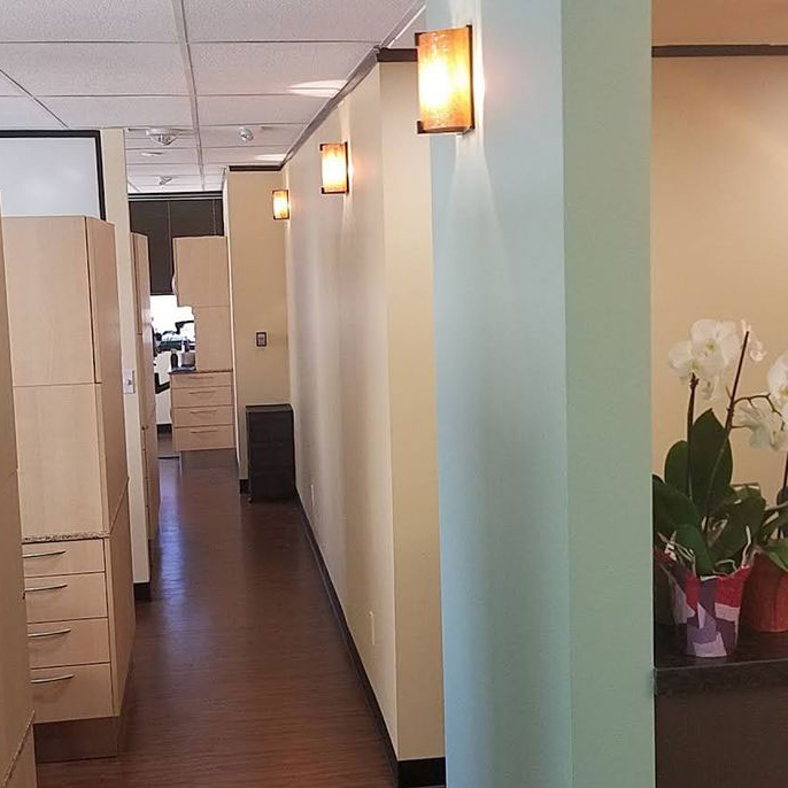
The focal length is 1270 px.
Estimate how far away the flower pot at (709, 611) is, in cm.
192.7
